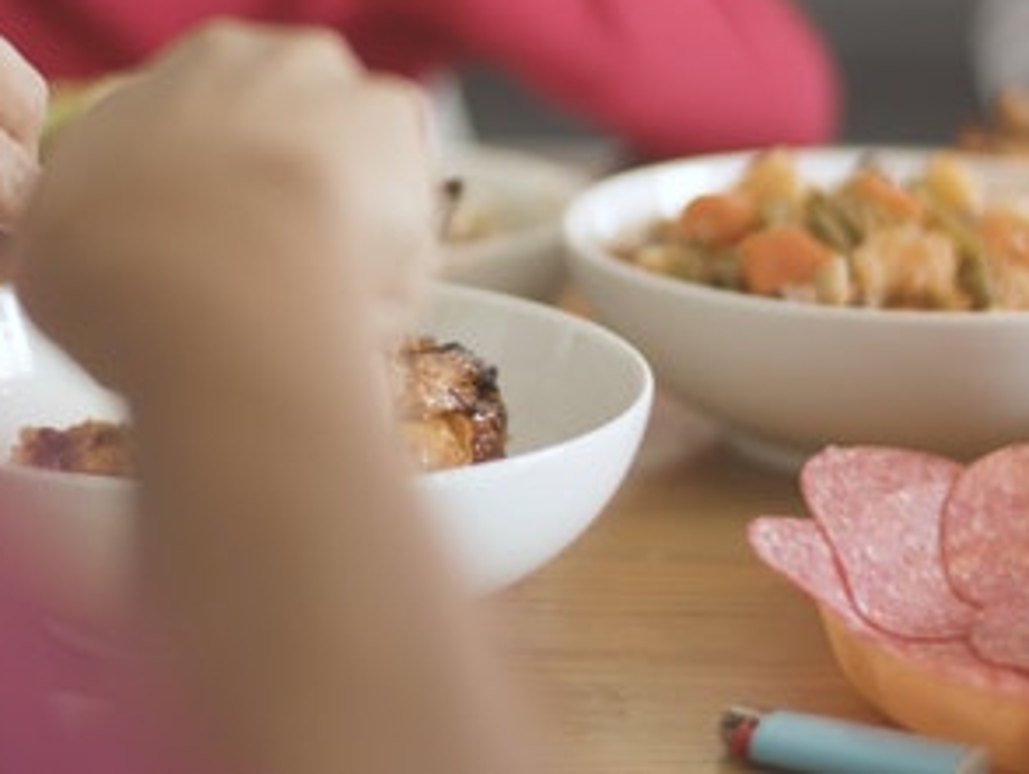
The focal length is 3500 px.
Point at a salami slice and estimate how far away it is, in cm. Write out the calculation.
Position in the image: (890, 534)
Endpoints: (852, 450), (932, 635)
Size in pixels = sqrt((932 - 852)^2 + (635 - 450)^2) = 202 px
True size ≈ 4.8 cm
Depth = focal length * true size / size in pixels = 3500 * 4.8 / 202 = 83.2 cm
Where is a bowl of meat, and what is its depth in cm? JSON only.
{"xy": [68, 439], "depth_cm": 81.7}
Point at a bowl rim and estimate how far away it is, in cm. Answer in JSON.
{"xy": [421, 478], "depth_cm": 78.0}
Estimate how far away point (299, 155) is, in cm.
62.9
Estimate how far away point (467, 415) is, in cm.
83.1
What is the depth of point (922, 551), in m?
0.822
